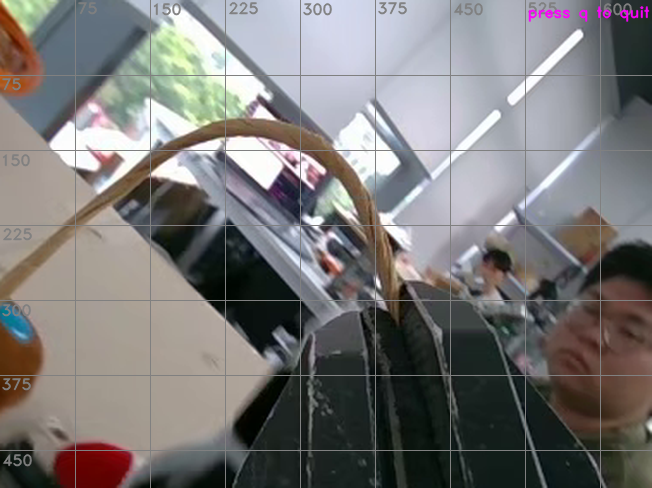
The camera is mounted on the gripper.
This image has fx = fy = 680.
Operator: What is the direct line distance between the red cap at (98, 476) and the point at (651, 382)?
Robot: 728 mm
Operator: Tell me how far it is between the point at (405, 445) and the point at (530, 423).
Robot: 13 mm
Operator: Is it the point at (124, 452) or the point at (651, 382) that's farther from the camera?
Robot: the point at (651, 382)
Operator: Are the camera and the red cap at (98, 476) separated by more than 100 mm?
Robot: yep
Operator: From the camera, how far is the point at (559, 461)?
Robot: 61 mm
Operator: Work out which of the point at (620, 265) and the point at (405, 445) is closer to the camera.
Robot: the point at (405, 445)
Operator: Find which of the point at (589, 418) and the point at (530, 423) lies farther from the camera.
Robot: the point at (589, 418)
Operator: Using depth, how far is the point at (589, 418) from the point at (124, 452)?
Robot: 694 mm
